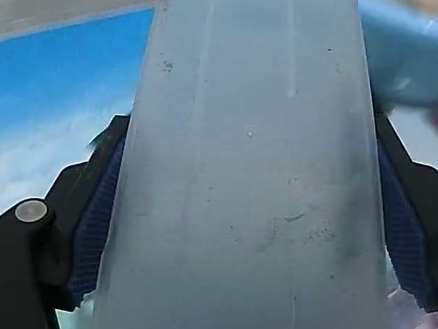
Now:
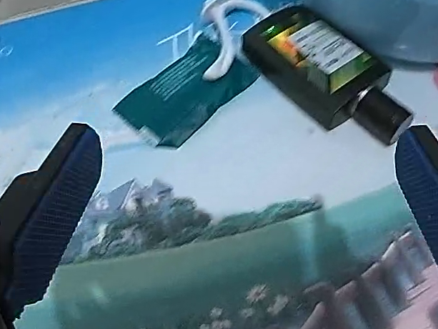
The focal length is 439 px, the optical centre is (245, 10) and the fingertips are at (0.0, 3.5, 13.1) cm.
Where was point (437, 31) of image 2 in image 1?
out of view
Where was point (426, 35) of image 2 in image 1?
[427, 72]
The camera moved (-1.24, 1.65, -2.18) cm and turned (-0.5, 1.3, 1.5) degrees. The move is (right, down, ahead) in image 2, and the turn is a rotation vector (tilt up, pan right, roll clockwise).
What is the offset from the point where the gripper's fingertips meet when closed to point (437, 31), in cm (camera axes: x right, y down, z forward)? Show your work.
In image 1: out of view, so can't triangulate
Depth ≈ 25.7 cm
Right of the camera ≈ 12.0 cm
Down from the camera ≈ 1.3 cm
From the fingertips = (right, down, depth) − fingertips = (12.0, 1.3, 25.7) − (0.0, 3.5, 13.1) = (12.0, -2.2, 12.6) cm
Between the fingers? no
